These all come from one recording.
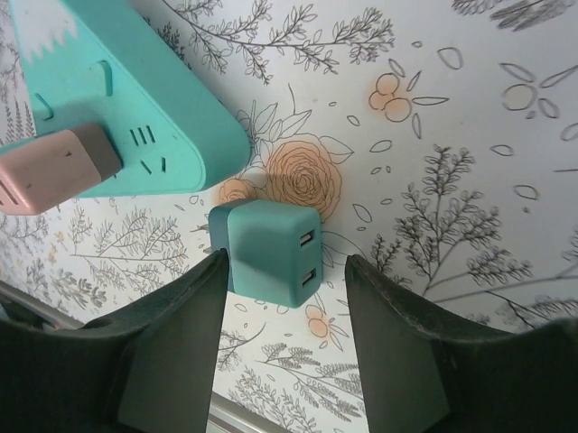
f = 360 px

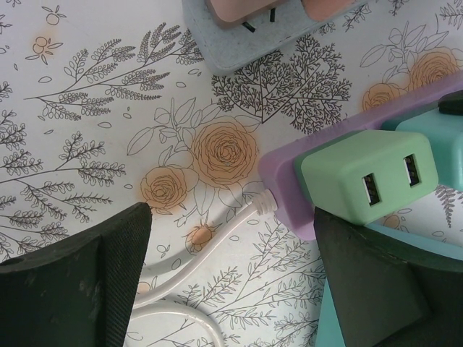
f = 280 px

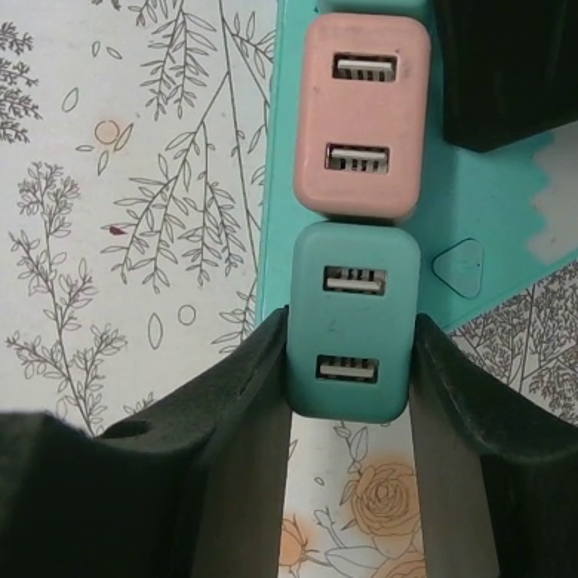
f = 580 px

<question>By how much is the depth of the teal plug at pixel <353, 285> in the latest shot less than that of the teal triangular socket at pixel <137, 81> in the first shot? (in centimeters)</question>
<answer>2.7 cm.</answer>
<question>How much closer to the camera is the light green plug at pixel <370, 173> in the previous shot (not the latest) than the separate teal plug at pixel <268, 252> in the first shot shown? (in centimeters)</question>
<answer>4.1 cm.</answer>
